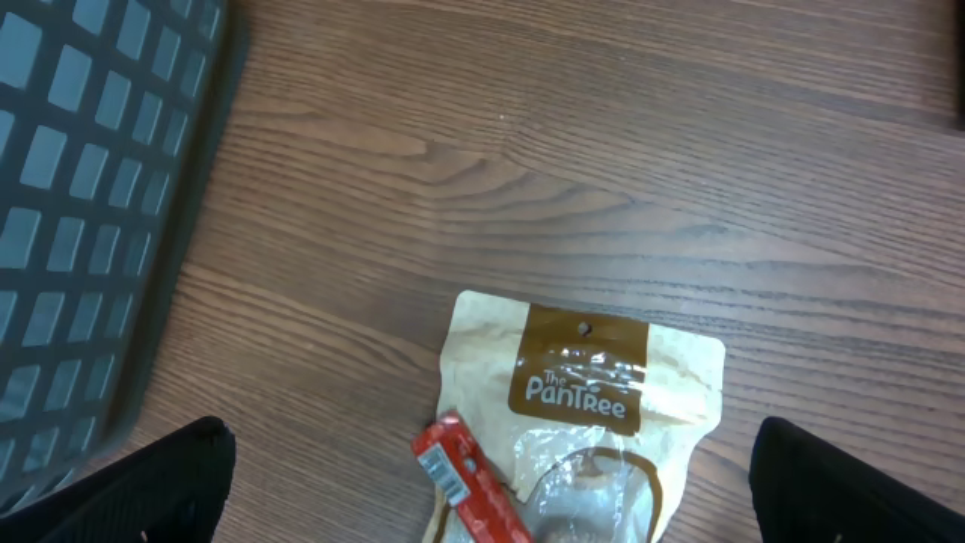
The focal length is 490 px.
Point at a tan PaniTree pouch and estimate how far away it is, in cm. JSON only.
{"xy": [581, 383], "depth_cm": 27.9}
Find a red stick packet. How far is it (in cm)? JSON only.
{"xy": [471, 483], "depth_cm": 27.1}
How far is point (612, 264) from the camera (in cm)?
29.0
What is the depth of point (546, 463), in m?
0.263
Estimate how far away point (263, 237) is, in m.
0.325
